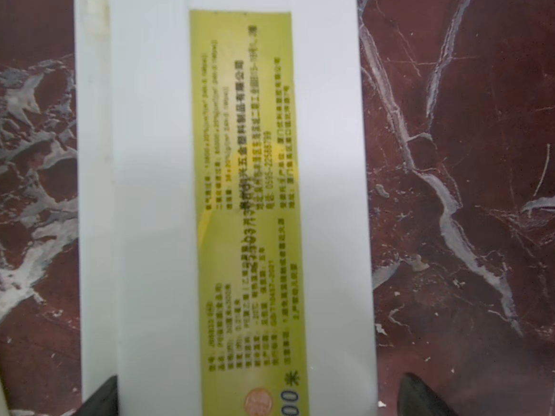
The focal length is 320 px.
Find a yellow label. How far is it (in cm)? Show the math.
Pixel: (245, 142)
Opposite edges: (198, 254), (300, 250)
Apparent size = √((300 - 198)² + (254 - 250)²) = 102 px
Actual size ≈ 2.9 cm
Depth = focal length · actual size / apparent size = 320 · 2.9 / 102 = 9.1 cm
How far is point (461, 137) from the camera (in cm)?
20.2
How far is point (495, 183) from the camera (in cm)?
20.4
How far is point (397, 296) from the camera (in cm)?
19.2
